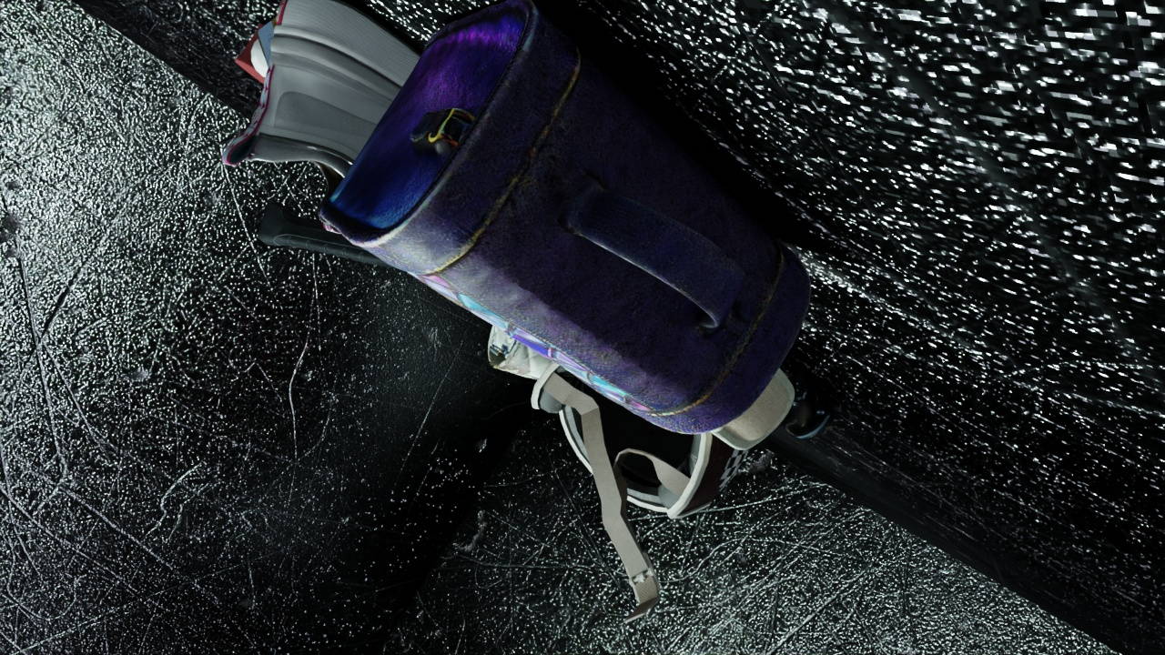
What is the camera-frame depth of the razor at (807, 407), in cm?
87.8
